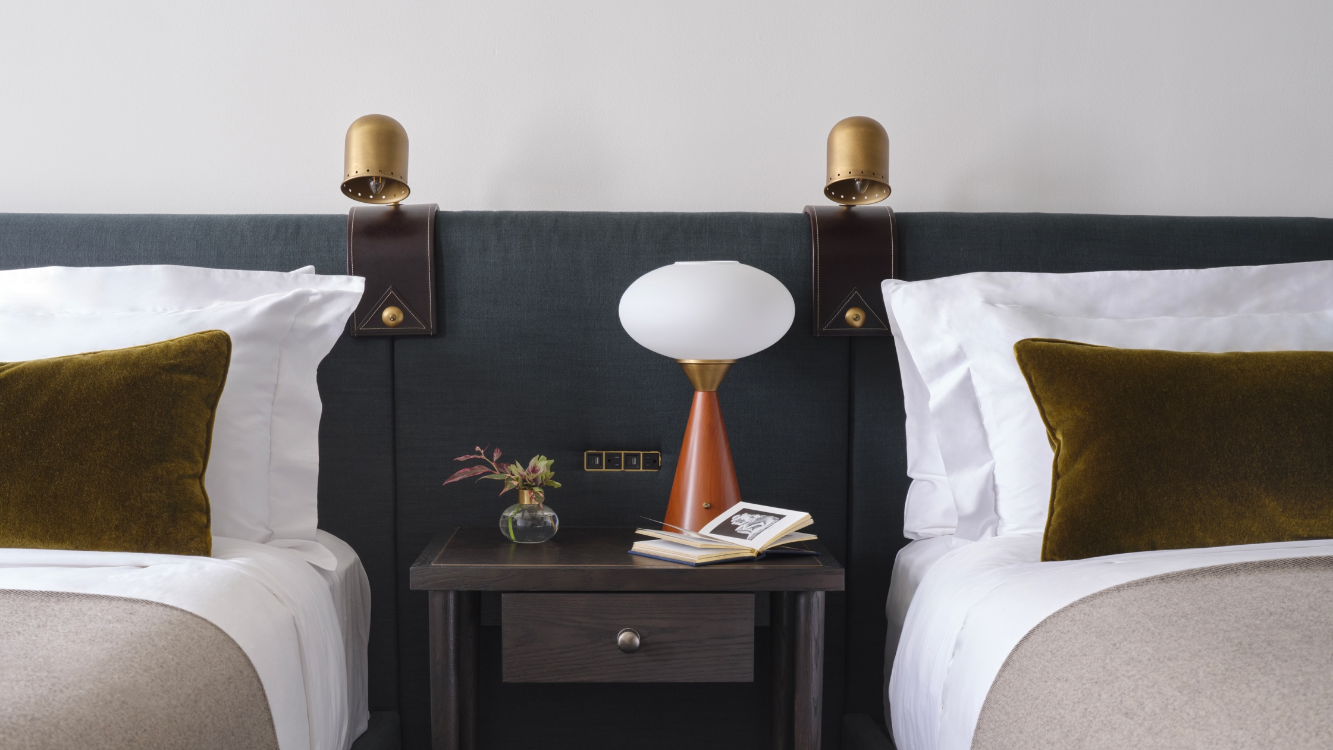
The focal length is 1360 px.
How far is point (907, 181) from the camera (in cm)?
227.7
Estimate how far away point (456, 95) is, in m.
2.240
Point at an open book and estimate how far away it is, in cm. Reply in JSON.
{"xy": [730, 537], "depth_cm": 183.3}
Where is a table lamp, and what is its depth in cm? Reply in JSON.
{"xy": [705, 354], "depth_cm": 191.3}
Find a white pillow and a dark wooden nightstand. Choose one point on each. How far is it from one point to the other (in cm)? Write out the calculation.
White pillow: at (919, 447), depth ≈ 205.9 cm
Dark wooden nightstand: at (601, 646), depth ≈ 179.3 cm
Offset across the image ≈ 55.2 cm
Depth offset = 205.9 - 179.3 = 26.6 cm
Straight-line distance = √(offset across the image² + depth offset²) = √(55.2² + 26.6²) = 61.3 cm
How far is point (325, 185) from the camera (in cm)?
226.2
